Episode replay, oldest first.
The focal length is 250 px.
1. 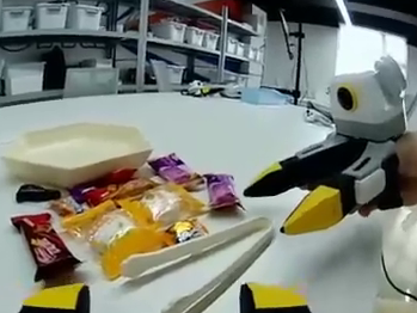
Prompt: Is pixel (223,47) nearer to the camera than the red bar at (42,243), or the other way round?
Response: the red bar at (42,243)

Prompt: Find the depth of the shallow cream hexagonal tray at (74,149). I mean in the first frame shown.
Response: about 35.4 cm

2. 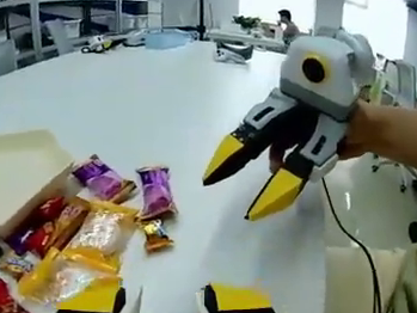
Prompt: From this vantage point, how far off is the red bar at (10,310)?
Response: about 11.5 cm

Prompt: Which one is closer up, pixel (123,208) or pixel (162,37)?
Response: pixel (123,208)

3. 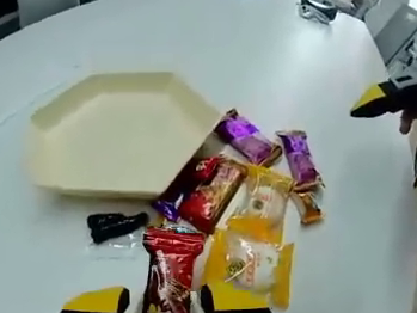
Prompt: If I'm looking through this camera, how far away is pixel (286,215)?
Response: about 22.6 cm

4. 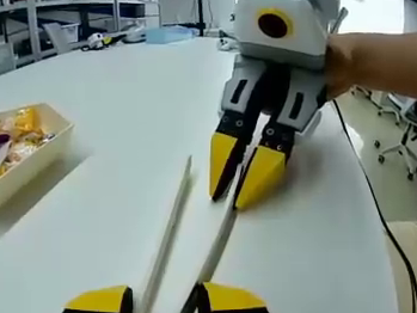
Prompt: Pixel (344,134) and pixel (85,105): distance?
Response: about 38.9 cm

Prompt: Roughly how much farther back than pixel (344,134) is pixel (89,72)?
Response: about 28.0 cm

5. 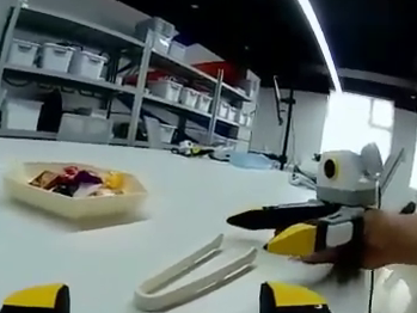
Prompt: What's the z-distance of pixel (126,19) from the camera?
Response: about 304.5 cm

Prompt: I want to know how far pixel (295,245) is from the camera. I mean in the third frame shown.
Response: about 20.5 cm

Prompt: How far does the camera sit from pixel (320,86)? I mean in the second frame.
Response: about 20.9 cm

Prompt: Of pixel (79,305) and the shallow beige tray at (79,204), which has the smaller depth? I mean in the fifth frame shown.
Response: pixel (79,305)

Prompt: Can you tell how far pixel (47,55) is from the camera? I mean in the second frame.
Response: about 206.2 cm

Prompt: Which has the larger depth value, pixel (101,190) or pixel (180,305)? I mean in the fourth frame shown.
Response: pixel (101,190)

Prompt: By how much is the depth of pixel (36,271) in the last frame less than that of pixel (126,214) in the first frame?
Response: 5.3 cm

